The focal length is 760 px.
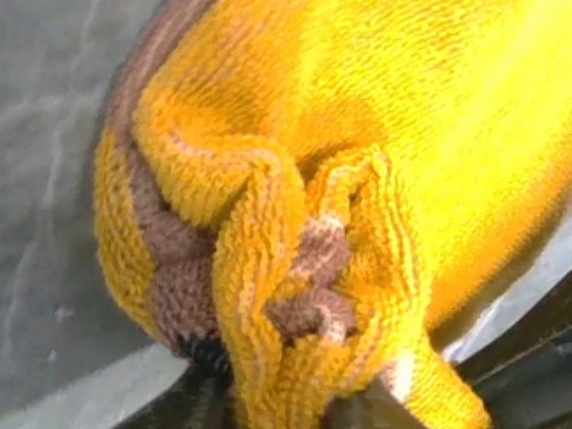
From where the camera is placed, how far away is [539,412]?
0.536 ft

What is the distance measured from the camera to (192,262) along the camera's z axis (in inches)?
4.72

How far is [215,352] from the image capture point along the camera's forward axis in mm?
118

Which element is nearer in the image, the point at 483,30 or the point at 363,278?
the point at 363,278

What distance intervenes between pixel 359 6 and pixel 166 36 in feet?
0.109

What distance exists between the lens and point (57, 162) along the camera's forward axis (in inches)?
4.77

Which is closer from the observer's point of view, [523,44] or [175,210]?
[175,210]

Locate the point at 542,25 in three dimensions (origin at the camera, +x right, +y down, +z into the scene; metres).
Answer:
(0.053, -0.039, 0.157)

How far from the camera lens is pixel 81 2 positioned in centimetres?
11.2

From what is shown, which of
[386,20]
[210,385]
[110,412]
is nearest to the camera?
[210,385]

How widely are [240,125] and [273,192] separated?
14 mm

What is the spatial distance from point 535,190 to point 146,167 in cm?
10.3

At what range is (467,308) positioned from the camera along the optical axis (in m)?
0.187

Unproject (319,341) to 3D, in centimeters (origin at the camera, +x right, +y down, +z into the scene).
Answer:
(0.5, 1.9, 11.1)

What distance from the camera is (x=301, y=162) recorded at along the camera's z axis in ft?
0.422

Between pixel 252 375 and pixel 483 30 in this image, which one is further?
pixel 483 30

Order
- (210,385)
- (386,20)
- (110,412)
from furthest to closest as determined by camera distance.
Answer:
1. (110,412)
2. (386,20)
3. (210,385)

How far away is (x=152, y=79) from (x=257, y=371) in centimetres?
4.7

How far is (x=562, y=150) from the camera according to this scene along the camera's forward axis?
0.595ft

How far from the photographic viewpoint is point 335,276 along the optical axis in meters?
0.121

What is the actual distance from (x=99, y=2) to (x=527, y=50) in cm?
8.8

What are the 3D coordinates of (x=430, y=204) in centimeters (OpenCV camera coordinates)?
(3.0, -0.2, 15.8)
